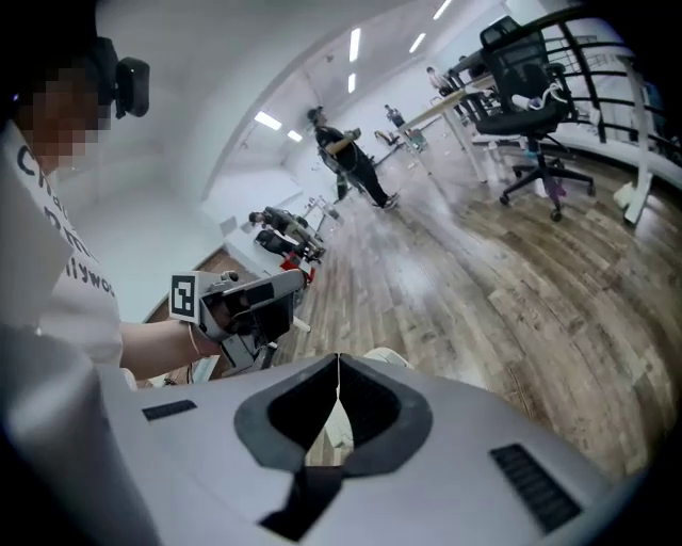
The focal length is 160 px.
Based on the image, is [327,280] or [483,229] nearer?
[483,229]

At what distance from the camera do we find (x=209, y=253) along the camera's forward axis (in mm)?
1809

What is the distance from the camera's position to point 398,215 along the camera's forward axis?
6.028ft

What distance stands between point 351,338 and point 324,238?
311.1 centimetres

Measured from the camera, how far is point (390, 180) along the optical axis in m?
3.092

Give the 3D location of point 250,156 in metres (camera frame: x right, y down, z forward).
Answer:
(-2.602, -3.458, 3.730)

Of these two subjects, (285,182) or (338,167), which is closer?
(338,167)

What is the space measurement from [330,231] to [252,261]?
2.096 meters

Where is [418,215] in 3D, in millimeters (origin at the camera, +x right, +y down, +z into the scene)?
(802, -602, 1507)

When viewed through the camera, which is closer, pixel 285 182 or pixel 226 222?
pixel 226 222

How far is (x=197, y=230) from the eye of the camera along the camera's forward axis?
5.888 ft

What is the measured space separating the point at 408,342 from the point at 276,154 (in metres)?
6.606

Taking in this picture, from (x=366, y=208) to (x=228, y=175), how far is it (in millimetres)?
3261

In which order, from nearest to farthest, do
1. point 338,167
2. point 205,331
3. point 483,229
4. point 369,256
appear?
point 205,331, point 483,229, point 369,256, point 338,167

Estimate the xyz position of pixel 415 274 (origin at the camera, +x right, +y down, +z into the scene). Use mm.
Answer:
(533, 0, 1085)

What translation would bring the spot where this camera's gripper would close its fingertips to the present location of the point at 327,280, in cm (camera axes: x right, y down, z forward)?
(-15.8, 3.3, 202.0)

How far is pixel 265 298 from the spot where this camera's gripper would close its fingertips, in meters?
0.113

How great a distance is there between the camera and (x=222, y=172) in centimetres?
281.8

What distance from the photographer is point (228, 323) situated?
172 millimetres

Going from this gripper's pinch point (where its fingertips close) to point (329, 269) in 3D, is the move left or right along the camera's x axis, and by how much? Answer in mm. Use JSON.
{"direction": "left", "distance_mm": 143}

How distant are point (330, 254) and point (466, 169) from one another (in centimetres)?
226.1

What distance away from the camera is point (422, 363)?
0.677 metres

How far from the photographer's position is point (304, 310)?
2057mm

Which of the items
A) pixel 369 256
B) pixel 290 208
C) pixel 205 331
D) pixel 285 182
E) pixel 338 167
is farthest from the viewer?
pixel 285 182

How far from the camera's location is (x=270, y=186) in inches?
165.31

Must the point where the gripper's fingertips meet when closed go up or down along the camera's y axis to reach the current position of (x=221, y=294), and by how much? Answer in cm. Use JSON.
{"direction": "up", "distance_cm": 2.9}

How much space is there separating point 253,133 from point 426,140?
4.597 meters
